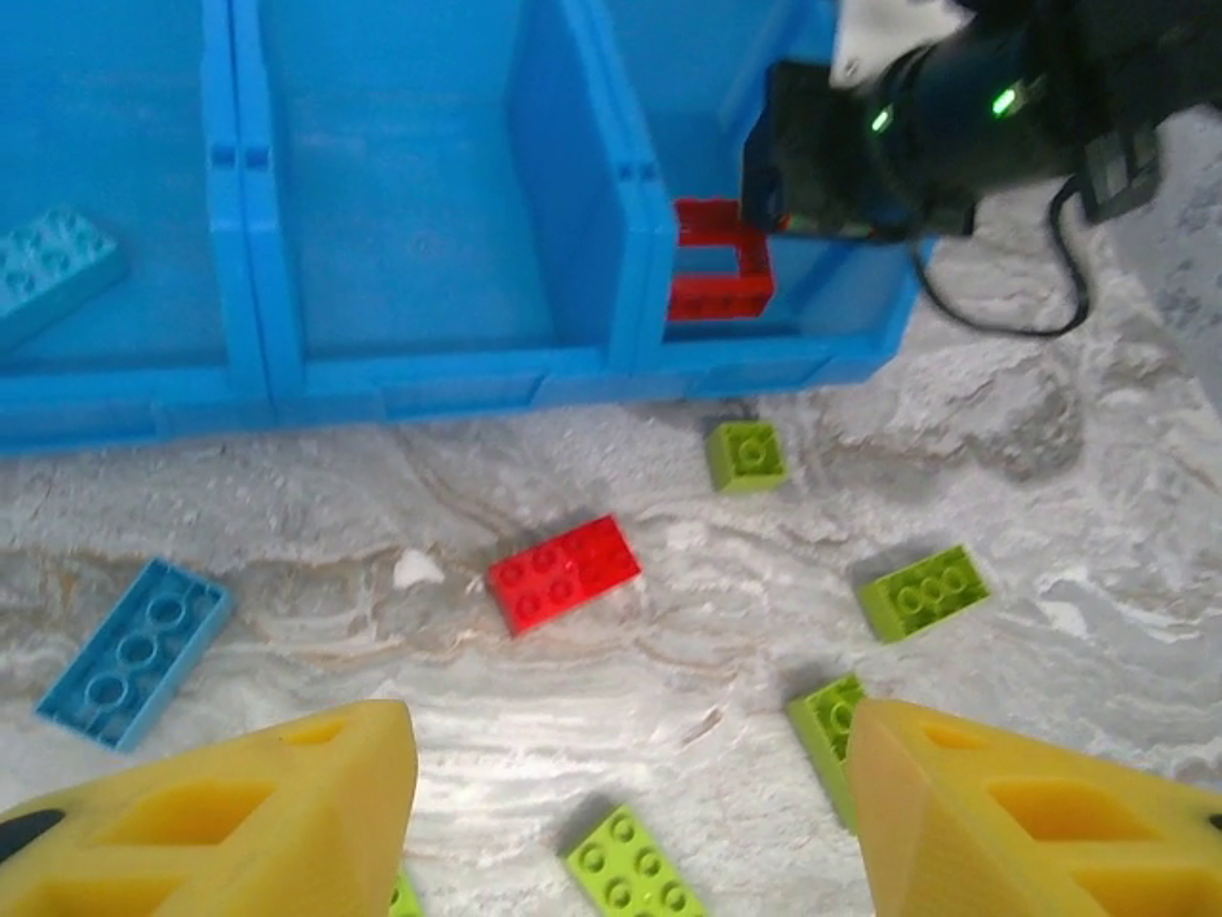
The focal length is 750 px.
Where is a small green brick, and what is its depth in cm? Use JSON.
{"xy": [747, 453], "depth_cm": 39.1}
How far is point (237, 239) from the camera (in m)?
0.253
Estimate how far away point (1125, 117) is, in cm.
19.5
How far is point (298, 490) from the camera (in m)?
0.332
